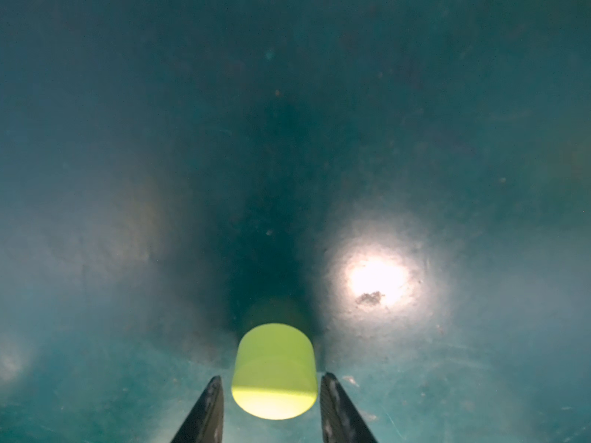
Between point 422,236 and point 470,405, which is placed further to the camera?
point 470,405

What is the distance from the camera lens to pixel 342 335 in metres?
0.09

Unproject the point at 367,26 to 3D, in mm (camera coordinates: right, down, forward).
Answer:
(16, -41, 62)

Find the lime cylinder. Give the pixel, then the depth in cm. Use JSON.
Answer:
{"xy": [274, 364], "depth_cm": 8.0}

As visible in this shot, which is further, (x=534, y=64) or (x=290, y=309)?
(x=290, y=309)

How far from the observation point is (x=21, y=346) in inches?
3.64

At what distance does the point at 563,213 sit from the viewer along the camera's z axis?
0.262 feet

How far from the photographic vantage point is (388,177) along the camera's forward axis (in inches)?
2.91

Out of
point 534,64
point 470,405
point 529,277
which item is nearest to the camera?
point 534,64

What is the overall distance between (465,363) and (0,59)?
17.4cm

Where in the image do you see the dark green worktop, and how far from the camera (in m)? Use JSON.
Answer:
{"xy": [74, 192], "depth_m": 0.071}

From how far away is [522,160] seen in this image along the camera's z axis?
0.243 feet

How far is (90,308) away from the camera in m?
0.09

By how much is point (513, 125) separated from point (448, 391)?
0.319ft

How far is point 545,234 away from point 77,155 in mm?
141

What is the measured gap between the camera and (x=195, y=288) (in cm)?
8.5

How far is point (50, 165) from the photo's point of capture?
68mm

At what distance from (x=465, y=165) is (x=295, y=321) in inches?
2.76

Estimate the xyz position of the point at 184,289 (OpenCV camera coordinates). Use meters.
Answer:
(-0.040, 0.023, 0.085)
